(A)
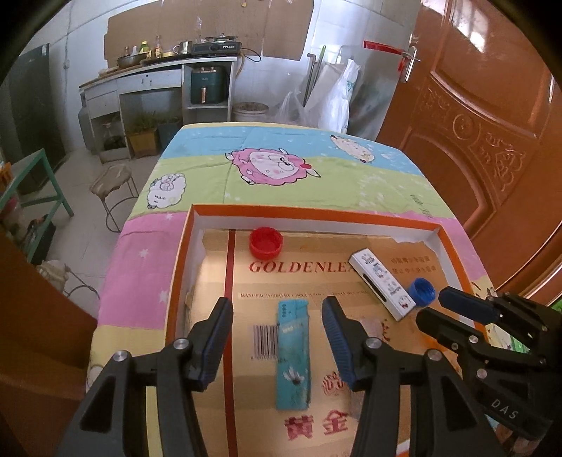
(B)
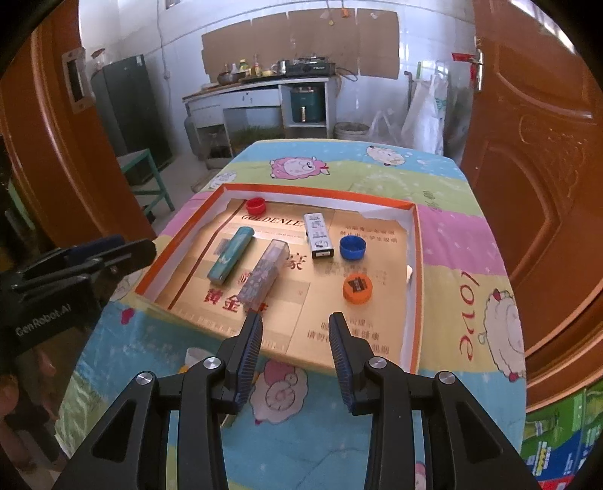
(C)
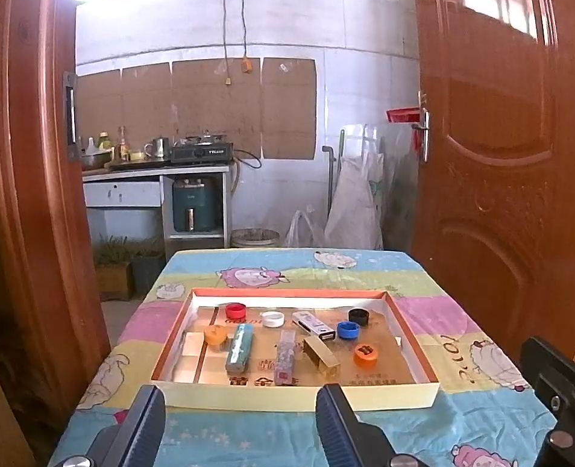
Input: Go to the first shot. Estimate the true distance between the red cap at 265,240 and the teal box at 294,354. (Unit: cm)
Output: That's roughly 10.6 centimeters.
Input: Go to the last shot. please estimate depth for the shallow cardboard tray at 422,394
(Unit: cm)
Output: The camera is 34.1 centimeters from the shallow cardboard tray at 422,394.
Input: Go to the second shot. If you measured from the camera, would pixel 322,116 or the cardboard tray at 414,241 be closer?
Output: The cardboard tray at 414,241 is closer to the camera.
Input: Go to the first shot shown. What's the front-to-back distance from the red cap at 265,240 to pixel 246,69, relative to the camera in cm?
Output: Roughly 109.0 centimeters farther from the camera.
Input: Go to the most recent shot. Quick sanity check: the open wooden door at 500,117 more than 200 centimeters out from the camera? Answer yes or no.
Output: no
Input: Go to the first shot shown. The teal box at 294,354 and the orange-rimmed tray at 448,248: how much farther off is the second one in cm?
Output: It's 8.0 centimeters deeper.
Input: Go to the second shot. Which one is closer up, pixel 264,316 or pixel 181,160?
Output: Should be pixel 264,316.
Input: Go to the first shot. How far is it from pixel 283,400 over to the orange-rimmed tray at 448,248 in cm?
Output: Approximately 25.5 centimeters.
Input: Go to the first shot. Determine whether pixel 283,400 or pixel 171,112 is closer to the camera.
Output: pixel 283,400
